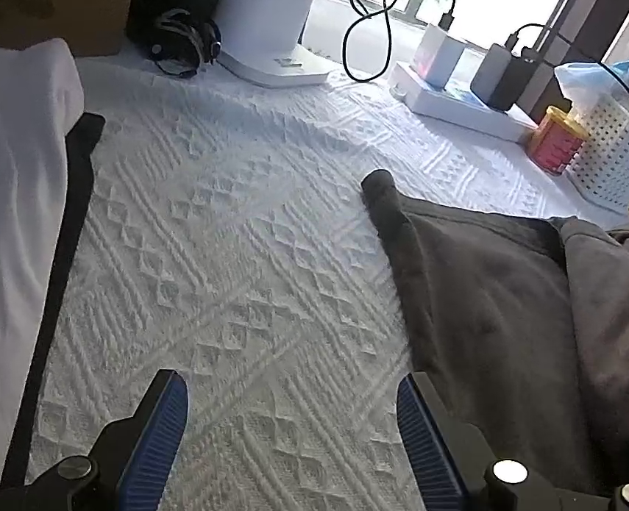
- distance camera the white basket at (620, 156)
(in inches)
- 16.1 inches.
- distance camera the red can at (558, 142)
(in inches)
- 17.3 inches.
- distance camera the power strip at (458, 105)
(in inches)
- 16.9 inches.
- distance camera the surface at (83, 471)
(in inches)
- 2.7 inches.
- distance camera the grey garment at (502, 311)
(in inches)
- 9.3 inches.
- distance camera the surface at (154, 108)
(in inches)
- 10.4 inches.
